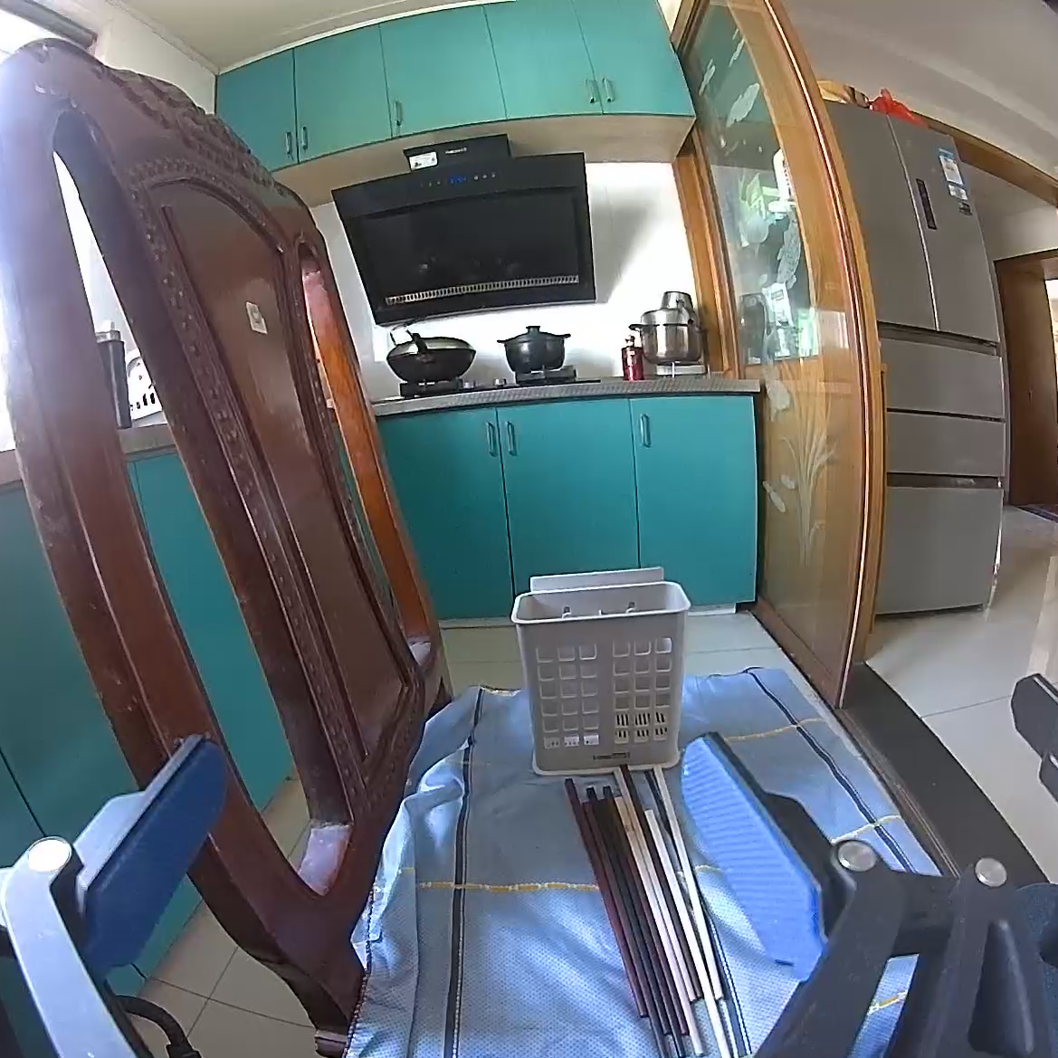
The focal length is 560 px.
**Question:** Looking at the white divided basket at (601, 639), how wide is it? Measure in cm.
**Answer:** 13.5 centimeters.

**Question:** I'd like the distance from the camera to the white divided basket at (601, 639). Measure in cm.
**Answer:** 43.4 centimeters.

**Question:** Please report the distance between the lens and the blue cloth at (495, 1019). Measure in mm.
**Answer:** 248 millimeters.

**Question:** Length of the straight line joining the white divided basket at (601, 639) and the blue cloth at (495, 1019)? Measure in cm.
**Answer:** 29.4 centimeters.

